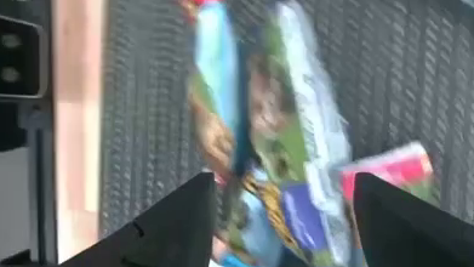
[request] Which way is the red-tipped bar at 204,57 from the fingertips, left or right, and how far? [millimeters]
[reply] From here, 31mm to the left.
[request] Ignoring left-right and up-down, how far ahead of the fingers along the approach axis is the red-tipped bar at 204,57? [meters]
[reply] 0.081m more.
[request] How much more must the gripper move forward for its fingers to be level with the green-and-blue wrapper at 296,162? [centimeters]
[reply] It's 5.5cm.
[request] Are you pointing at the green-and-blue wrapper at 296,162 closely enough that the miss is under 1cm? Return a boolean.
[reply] false
